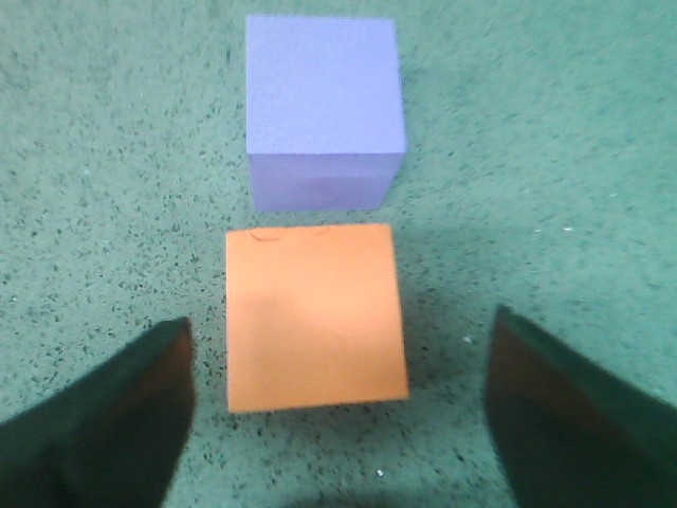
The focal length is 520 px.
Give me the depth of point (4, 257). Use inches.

roughly 8.9 inches

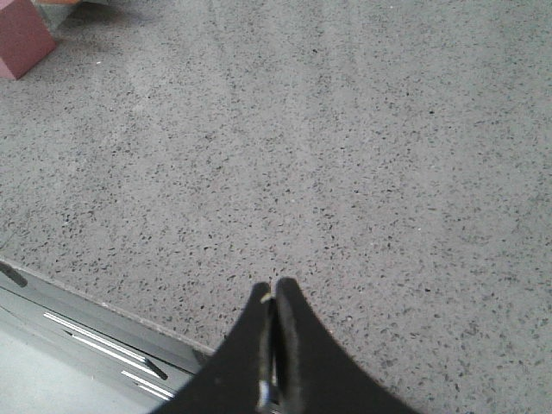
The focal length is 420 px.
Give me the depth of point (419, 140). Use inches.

roughly 11.4 inches

